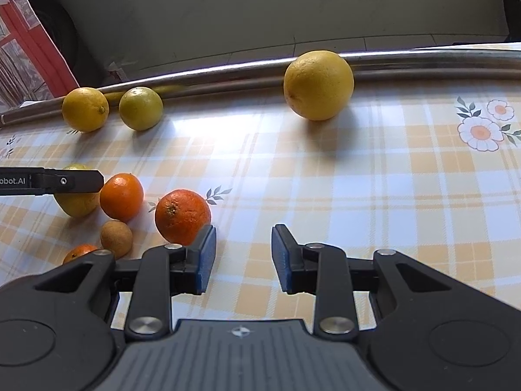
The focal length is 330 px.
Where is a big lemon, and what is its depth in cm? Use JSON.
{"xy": [84, 107], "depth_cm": 34.2}
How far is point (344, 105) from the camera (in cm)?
24.8
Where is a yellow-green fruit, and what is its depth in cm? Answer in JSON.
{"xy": [319, 79], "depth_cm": 23.2}
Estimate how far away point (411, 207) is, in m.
0.185
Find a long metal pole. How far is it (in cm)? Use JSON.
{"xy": [442, 63], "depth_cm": 24.7}
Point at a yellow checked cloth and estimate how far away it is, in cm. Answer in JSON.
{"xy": [466, 177], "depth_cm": 18.3}
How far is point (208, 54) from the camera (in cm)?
149.3
